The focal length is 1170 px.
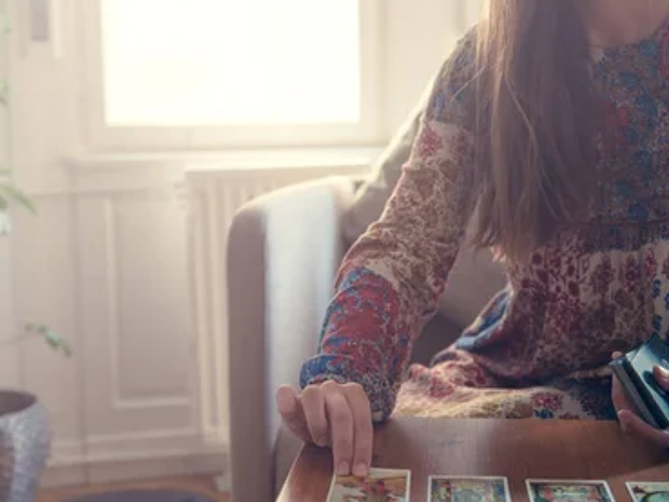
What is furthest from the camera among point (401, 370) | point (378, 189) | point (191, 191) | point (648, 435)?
point (191, 191)

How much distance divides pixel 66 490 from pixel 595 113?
196 cm

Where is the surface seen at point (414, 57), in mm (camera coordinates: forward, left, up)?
(2916, -198, 481)

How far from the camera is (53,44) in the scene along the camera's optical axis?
283 centimetres

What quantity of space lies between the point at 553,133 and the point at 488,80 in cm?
10

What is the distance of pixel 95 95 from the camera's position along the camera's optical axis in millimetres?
2882

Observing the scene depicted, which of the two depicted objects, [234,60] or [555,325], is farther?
[234,60]

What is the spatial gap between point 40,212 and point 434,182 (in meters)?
1.74

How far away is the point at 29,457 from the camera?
2.46 m

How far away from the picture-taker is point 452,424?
3.53 feet

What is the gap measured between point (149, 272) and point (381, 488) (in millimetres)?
2103

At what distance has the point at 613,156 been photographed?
138cm

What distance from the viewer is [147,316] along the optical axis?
2.96m

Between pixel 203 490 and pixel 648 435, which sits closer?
pixel 648 435

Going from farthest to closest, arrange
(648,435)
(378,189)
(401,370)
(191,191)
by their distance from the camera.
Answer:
(191,191) → (378,189) → (401,370) → (648,435)

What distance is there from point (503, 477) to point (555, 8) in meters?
0.68

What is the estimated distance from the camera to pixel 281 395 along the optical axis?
41.1 inches

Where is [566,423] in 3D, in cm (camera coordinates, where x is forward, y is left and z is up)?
(108, -21, -16)

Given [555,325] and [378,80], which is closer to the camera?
[555,325]

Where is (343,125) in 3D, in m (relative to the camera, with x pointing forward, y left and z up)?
(2.99, -0.02, 0.32)

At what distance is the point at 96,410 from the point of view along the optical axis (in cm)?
297

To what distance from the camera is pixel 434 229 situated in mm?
1323

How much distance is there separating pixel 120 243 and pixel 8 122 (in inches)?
15.9
